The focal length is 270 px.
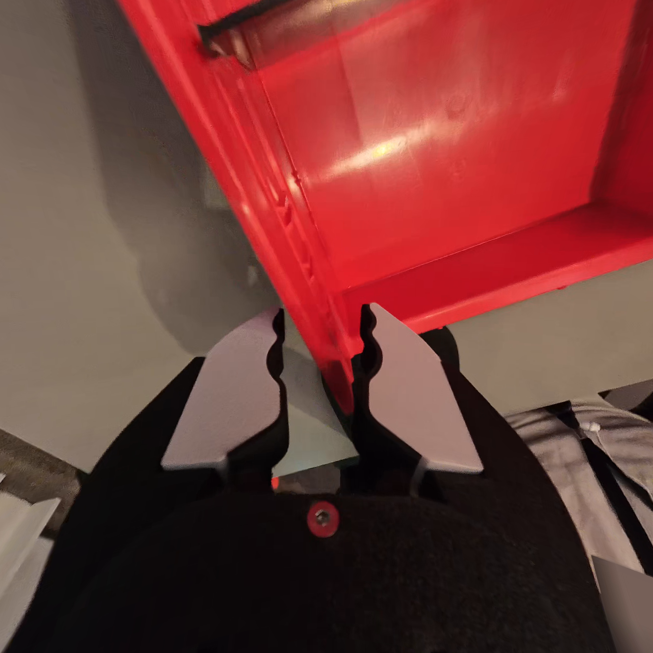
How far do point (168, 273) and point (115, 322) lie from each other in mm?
63

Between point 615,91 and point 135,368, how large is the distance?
0.37 m

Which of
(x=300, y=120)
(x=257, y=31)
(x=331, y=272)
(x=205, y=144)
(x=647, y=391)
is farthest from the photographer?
(x=647, y=391)

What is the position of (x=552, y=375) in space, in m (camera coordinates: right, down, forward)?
(0.245, 0.054, 0.298)

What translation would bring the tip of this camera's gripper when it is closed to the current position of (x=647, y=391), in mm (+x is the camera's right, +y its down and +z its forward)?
(615, 134, 381)

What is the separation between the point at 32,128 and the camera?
0.444ft

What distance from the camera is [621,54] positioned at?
140 mm

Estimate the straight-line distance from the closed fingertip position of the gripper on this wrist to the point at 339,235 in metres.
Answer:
0.06

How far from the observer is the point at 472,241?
0.634 ft

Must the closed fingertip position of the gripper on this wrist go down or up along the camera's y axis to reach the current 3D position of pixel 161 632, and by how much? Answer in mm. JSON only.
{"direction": "down", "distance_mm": 50}

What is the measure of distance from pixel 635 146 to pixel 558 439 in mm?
377

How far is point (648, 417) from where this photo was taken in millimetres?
569

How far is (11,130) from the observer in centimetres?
13.5

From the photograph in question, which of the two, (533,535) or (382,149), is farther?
(382,149)

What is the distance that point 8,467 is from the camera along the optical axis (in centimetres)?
150.1

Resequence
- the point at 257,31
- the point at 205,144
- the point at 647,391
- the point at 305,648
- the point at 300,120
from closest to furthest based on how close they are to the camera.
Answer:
the point at 305,648, the point at 205,144, the point at 257,31, the point at 300,120, the point at 647,391

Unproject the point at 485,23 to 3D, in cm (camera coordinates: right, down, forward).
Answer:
(7.4, -14.2, 12.8)

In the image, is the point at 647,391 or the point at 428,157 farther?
the point at 647,391

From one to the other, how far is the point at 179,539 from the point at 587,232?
0.799 ft

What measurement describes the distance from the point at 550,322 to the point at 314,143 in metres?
0.25

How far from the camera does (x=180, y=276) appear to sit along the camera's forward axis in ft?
0.62

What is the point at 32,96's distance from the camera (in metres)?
0.13

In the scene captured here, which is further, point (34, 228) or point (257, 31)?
point (34, 228)

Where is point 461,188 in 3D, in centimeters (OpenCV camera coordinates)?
(8.5, -8.7, 17.2)

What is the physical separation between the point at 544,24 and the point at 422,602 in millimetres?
224

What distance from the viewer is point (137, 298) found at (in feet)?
0.64

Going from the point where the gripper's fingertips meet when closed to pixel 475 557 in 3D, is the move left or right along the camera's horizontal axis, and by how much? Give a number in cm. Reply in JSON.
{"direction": "right", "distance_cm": 2.6}
